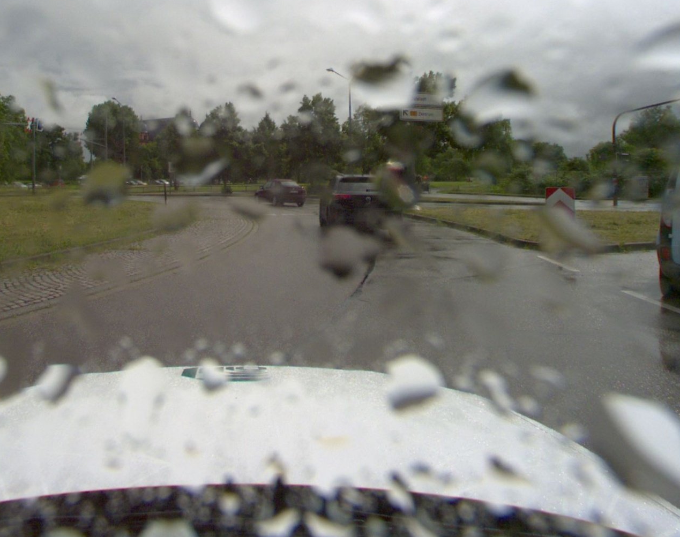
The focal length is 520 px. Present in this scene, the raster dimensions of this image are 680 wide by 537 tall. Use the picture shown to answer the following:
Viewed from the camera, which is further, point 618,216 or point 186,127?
point 186,127

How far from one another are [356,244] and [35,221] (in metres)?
8.17

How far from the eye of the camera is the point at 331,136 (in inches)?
1780

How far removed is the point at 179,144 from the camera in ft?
194

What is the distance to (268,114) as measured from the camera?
58.3 metres

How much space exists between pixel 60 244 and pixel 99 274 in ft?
7.50

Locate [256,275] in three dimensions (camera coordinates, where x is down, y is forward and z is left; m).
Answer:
(0.11, 7.66, 1.24)

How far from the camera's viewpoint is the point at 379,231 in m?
12.6

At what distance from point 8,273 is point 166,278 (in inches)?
87.1

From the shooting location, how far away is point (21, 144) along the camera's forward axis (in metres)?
68.6

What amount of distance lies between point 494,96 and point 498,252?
58224 mm

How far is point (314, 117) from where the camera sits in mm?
45589

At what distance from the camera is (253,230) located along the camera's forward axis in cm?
1367

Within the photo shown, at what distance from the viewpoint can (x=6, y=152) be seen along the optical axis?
55.1 m

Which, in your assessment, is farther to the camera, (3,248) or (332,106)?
(332,106)

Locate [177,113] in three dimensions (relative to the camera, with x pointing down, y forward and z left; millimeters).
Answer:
(-18936, 60974, 20309)

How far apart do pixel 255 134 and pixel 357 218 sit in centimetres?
4764

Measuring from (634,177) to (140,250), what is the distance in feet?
31.6

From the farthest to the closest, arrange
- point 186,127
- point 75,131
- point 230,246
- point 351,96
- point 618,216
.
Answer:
point 186,127
point 75,131
point 351,96
point 618,216
point 230,246

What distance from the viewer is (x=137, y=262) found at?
27.5ft

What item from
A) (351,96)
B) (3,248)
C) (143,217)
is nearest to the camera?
(3,248)

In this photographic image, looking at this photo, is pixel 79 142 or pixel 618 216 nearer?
pixel 618 216

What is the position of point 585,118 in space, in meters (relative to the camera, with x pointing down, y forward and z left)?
(-3.05, 11.55, -4.78)
